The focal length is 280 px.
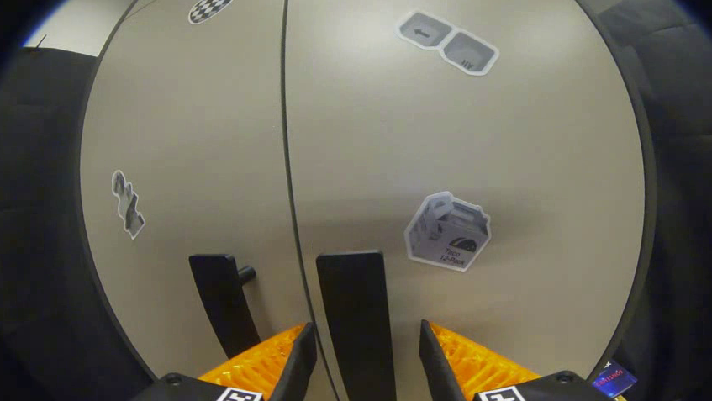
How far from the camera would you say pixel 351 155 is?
0.464 feet

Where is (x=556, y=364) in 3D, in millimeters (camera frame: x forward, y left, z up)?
(130, -158, -147)

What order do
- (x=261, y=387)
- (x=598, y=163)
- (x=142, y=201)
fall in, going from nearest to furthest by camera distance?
(x=261, y=387) < (x=598, y=163) < (x=142, y=201)

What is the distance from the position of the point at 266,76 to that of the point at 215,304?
15.3 centimetres

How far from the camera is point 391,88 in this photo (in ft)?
0.447

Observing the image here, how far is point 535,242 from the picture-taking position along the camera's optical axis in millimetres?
130

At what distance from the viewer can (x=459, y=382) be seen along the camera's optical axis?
0.071 meters

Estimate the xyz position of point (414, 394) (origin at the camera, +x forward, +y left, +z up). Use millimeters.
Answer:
(147, -41, -163)

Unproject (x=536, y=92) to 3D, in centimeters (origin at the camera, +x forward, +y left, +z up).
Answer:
(12.3, -10.7, 7.6)

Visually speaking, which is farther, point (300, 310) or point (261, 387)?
point (300, 310)

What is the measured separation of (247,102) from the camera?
14.7 centimetres

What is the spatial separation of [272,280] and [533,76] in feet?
0.707

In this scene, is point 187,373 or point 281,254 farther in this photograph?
point 187,373

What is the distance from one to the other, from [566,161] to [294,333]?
0.632 feet

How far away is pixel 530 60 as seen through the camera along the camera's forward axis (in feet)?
0.399

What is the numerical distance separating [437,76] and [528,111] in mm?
58

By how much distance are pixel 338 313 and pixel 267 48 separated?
183mm

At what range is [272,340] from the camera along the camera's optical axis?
115mm

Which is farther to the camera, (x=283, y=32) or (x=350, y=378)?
(x=283, y=32)

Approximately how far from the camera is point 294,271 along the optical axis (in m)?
0.150

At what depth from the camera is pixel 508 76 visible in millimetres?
126

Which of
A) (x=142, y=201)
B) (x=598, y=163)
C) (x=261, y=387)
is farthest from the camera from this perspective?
(x=142, y=201)

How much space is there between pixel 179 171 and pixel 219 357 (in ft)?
0.560
